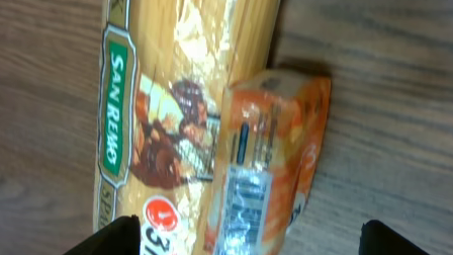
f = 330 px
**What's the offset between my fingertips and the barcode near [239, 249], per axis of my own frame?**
left 0.2 in, down 0.8 in, forward 0.6 in

